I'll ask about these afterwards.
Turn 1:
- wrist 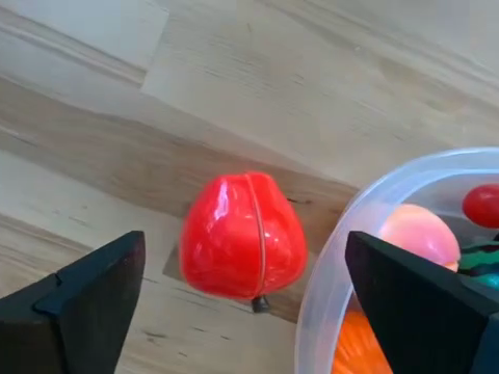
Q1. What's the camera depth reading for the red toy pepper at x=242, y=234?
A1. The depth is 5.7 inches.

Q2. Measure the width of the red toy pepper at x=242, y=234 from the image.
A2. Around 2.2 inches, I'd say.

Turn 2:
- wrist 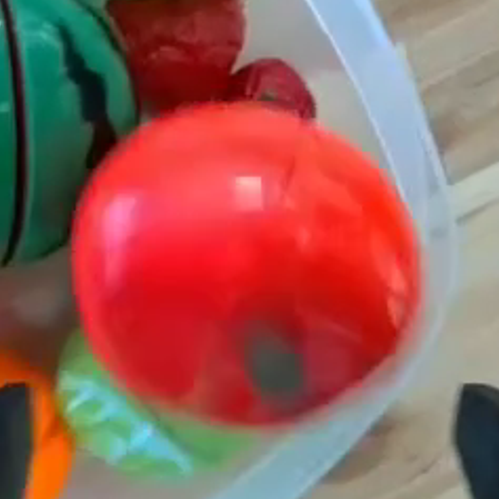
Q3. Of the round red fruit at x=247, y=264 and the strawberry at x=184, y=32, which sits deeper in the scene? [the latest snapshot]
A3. That's the strawberry.

